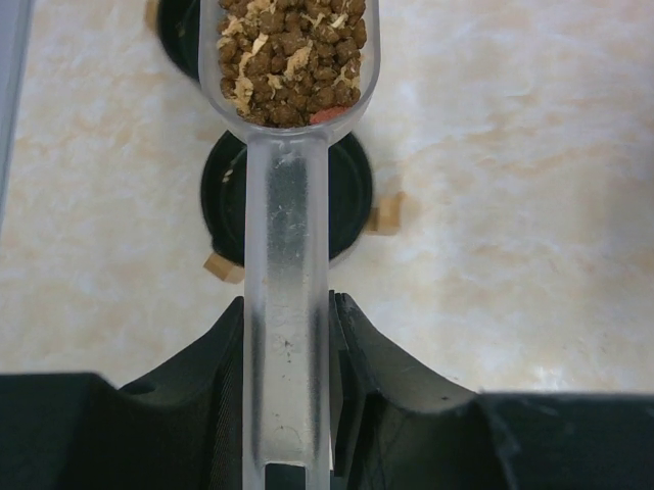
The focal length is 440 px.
How far off is the surface at (602, 141) from whoever took this picture?
36.0 centimetres
Is it the surface at (648, 30) or the surface at (349, 371) that's closer to the camera?
the surface at (349, 371)
Is the surface at (167, 392) more in the foreground than the surface at (432, 148)?
yes
Compute the depth of the surface at (272, 446) in camera coordinates.
11.8 centimetres
Tell me the distance between the camera and the surface at (54, 231).
38.6 centimetres
